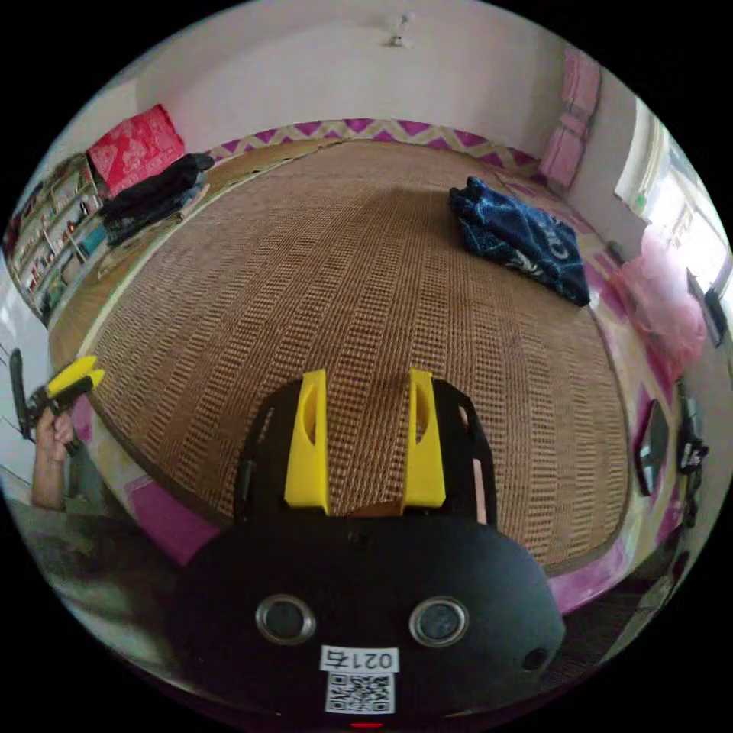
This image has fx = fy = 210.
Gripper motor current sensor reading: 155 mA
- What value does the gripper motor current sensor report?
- 155 mA
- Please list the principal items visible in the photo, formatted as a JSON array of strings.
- ["brown woven mat", "folded blue patterned fabric", "red patterned fabric", "folded dark fabric", "pink curtain", "pink plastic bag", "shelves with assorted items", "window", "black gripper with yellow fingers", "hand holding a black and yellow device"]
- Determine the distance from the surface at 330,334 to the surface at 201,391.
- They're about 11.0 centimetres apart.
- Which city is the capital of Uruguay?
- Montevideo
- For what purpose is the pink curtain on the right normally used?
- Covering a window
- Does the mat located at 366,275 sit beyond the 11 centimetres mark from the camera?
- yes
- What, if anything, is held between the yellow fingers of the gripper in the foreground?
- Nothing
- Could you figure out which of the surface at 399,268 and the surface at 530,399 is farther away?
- My answer is the surface at 399,268.
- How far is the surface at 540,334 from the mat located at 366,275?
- Somewhere around 17.2 centimetres.
